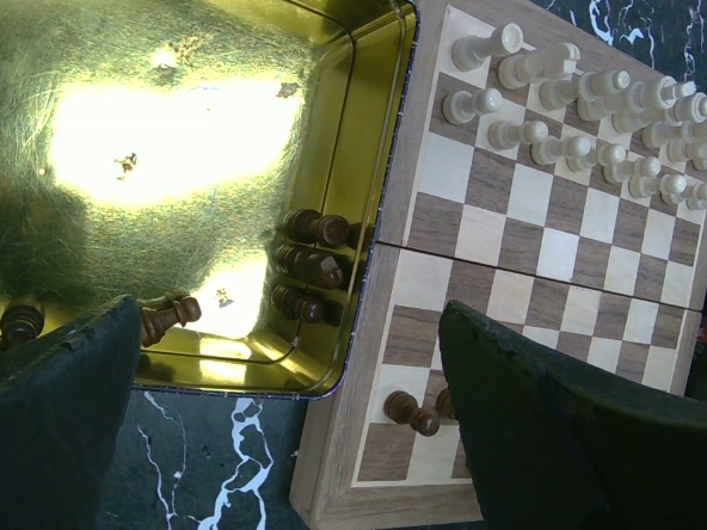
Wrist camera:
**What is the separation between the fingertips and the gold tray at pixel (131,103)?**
119 mm

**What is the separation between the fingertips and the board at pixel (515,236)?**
181 mm

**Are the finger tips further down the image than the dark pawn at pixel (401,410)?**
no

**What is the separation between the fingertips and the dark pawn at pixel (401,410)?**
131 mm

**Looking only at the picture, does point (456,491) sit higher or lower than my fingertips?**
lower

